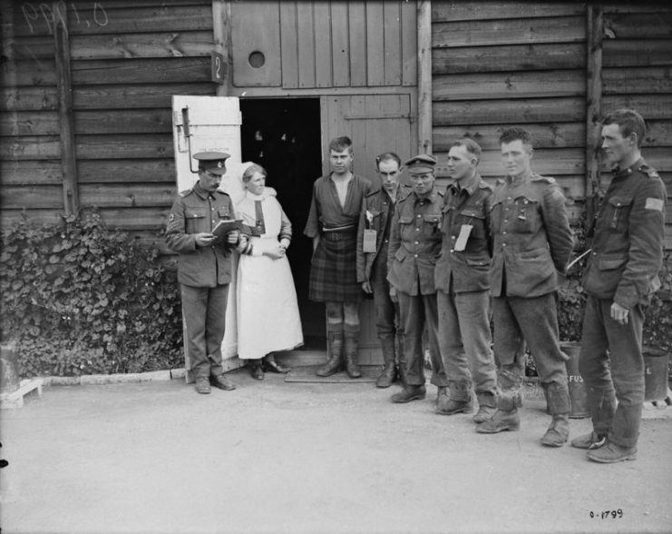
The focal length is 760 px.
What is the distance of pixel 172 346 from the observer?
718 cm

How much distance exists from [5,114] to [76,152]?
79 centimetres

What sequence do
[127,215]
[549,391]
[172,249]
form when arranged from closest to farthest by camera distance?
[549,391], [172,249], [127,215]

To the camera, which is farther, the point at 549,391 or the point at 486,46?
the point at 486,46

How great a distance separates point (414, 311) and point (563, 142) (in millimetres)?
2257

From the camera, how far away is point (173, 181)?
7277mm

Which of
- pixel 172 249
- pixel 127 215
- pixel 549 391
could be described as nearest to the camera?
pixel 549 391

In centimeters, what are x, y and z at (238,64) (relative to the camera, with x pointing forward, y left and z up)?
(700, 90, 187)

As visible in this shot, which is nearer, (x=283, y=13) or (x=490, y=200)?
(x=490, y=200)

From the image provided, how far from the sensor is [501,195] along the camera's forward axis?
502cm

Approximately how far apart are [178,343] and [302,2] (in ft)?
11.0

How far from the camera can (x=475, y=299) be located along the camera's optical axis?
17.5ft

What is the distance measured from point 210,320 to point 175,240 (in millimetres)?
768

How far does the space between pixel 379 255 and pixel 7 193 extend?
378 cm

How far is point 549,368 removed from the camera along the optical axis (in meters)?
4.95

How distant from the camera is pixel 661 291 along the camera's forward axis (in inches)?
258

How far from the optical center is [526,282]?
4844 millimetres

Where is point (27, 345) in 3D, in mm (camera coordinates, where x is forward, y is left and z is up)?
(6984, 2838, -722)

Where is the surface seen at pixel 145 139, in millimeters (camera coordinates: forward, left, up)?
(7266, 1824, 1220)

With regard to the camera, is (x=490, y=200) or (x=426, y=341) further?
(x=426, y=341)

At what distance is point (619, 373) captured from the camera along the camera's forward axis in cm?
452

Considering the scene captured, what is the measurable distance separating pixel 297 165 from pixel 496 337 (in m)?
7.02

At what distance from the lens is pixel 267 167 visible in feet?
37.8
